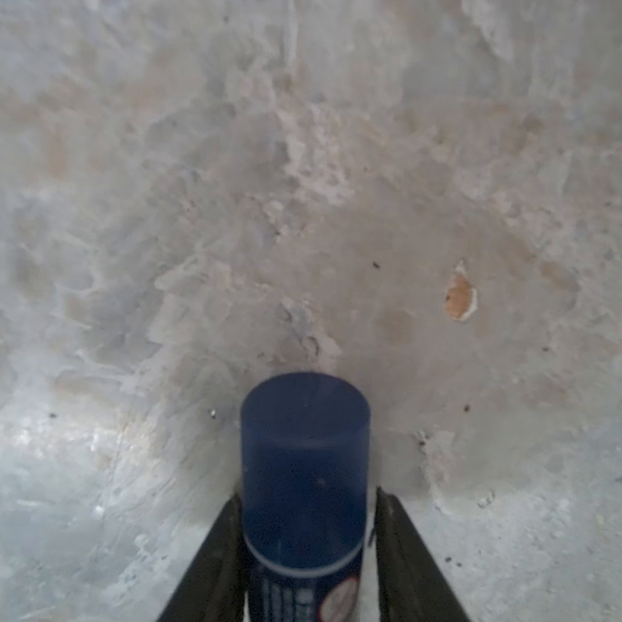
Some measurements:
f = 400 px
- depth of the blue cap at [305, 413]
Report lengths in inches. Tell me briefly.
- The camera sees the blue cap at [305, 413] at a depth of 3.1 inches.
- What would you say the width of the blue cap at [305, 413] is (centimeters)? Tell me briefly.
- A gripper closing on the blue cap at [305, 413] needs an opening of about 2.4 centimeters.
